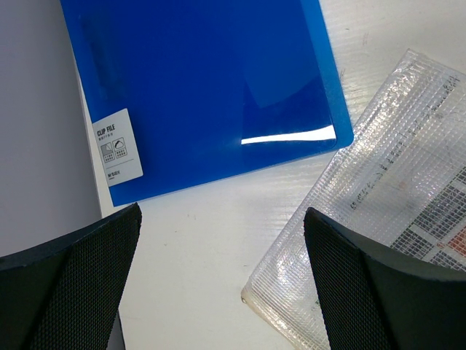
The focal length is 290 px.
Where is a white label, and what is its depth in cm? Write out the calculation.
Location: (113, 134)
Endpoints: (109, 116), (126, 180)
Size in pixels = sqrt((126 - 109)^2 + (180 - 116)^2) = 66 px
Actual size ≈ 7.0 cm
Distance = focal length * actual size / size in pixels = 290 * 7.0 / 66 = 30.8 cm
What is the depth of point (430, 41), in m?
0.181
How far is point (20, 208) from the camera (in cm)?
30.3
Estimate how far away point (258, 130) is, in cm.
23.7
